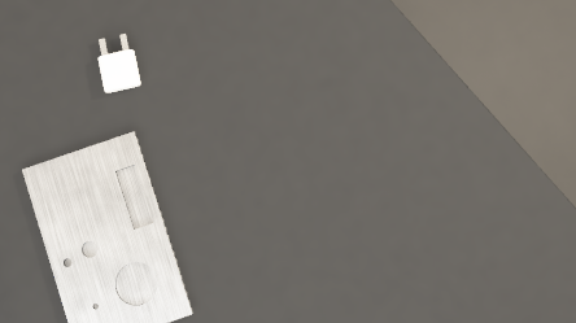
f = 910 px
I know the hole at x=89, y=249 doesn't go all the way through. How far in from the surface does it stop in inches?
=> 0.2
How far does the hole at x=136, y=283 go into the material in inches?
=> 0.2
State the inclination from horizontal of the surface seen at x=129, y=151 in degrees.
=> 0
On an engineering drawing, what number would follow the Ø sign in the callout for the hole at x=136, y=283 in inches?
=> 1.7
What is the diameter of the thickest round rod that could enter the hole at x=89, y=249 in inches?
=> 0.6
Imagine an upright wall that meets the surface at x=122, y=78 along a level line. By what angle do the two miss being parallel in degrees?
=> 89
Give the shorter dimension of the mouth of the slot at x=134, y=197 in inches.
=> 0.8
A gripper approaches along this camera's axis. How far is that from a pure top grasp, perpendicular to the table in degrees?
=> 4
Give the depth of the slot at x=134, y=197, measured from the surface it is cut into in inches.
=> 0.2
